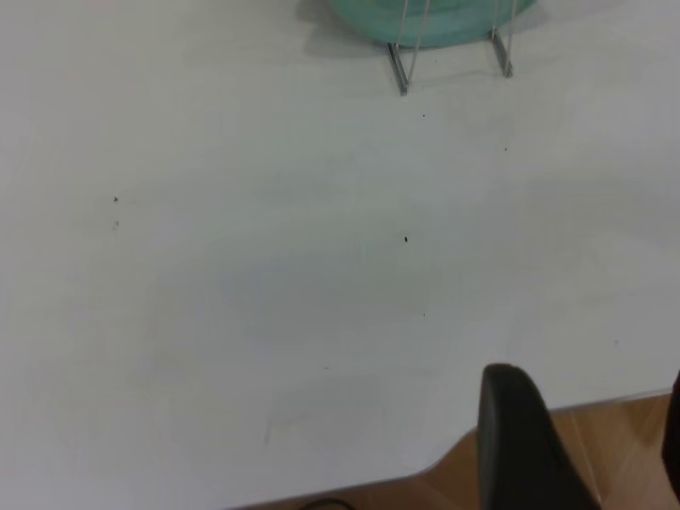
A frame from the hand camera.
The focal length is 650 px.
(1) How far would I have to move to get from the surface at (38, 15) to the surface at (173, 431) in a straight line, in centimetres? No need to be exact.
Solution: about 39 cm
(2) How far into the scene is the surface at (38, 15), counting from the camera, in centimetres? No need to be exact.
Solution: about 56 cm
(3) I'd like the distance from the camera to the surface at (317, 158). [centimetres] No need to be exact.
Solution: about 49 cm
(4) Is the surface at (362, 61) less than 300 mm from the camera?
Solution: no
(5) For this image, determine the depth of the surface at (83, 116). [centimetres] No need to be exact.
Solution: about 52 cm
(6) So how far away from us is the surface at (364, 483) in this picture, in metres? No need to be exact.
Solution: about 0.40 m
